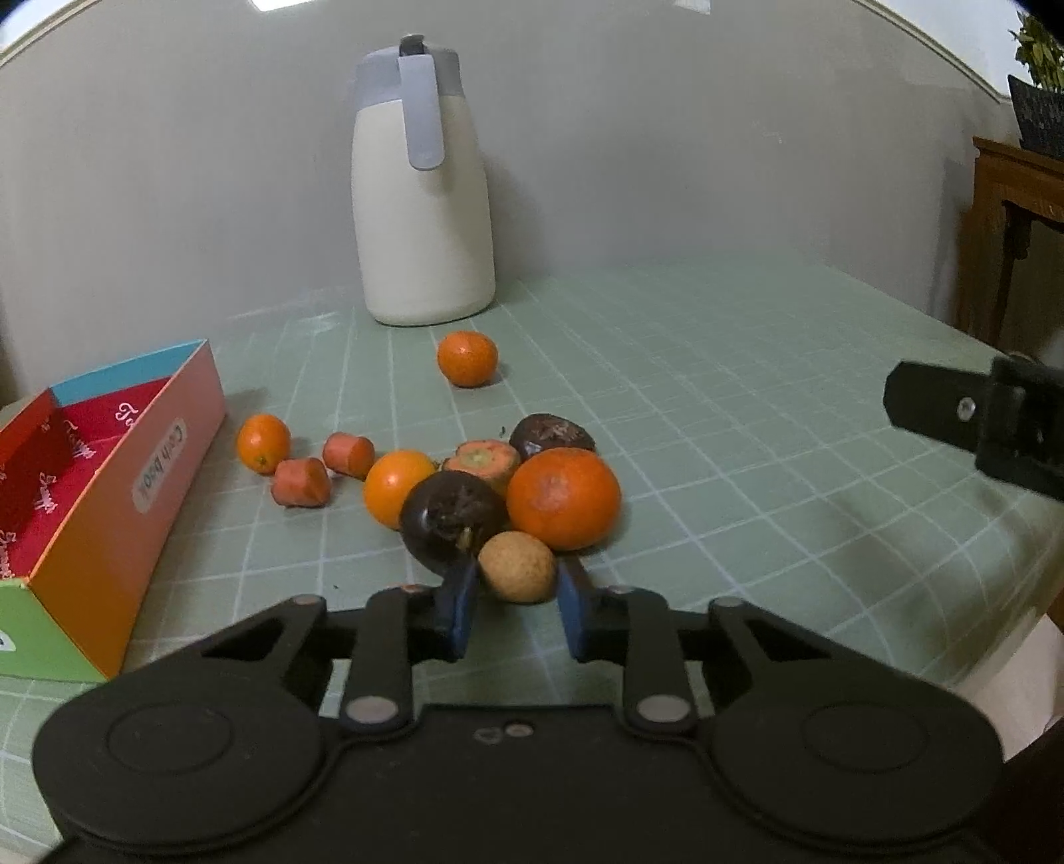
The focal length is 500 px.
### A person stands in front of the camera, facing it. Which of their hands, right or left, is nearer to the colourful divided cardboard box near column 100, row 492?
right

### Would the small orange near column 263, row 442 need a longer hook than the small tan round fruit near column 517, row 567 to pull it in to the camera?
yes

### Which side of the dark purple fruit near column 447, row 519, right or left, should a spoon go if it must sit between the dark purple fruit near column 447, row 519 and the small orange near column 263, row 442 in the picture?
left

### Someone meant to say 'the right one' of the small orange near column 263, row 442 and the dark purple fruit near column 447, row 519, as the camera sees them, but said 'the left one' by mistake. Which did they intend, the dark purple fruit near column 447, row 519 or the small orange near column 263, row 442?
the dark purple fruit

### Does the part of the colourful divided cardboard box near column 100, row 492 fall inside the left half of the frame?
yes

